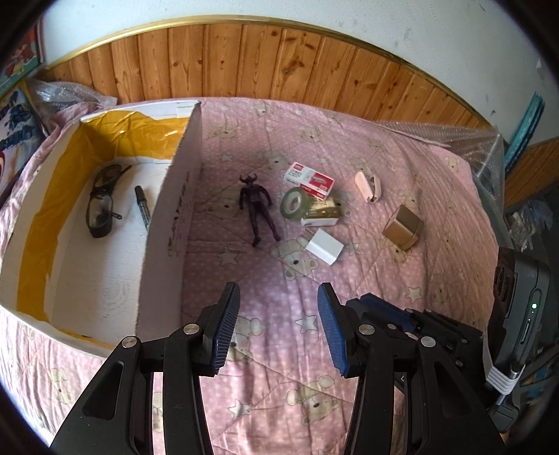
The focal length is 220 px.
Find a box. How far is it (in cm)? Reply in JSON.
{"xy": [317, 183], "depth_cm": 29.9}
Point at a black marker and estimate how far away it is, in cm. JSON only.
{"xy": [142, 203], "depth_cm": 26.7}
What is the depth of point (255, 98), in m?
0.478
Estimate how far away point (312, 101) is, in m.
0.505
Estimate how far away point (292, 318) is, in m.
0.239
